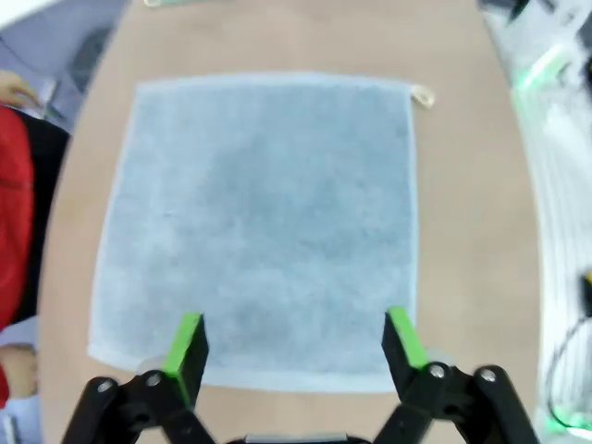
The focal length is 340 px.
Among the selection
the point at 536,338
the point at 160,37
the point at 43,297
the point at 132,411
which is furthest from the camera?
the point at 160,37

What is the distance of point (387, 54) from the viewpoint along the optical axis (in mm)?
387

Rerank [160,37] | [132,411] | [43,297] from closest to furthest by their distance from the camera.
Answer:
[132,411] < [43,297] < [160,37]

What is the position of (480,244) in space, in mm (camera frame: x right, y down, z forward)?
(197, 18, 319)

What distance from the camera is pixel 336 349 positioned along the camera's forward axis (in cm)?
30.3

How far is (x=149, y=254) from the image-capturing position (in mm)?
335

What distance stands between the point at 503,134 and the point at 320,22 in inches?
11.30

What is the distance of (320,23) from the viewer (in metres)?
0.407

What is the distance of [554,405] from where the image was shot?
0.378 meters

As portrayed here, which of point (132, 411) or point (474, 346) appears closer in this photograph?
point (132, 411)

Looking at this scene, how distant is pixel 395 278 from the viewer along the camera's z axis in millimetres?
316

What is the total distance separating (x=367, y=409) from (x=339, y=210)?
0.659ft

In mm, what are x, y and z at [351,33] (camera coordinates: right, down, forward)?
(78, -264, 400)

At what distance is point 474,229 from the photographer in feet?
1.060

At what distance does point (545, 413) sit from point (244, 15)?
2.591ft

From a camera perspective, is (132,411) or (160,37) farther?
(160,37)

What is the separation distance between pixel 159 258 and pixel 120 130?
0.597ft

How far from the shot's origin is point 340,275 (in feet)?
1.051

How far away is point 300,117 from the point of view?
1.201 feet

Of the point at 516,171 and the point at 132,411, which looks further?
the point at 516,171

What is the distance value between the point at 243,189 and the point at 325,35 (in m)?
0.243

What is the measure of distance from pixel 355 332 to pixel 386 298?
0.044 m

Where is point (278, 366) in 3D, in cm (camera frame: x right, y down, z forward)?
(-1.5, 13.3, 30.3)
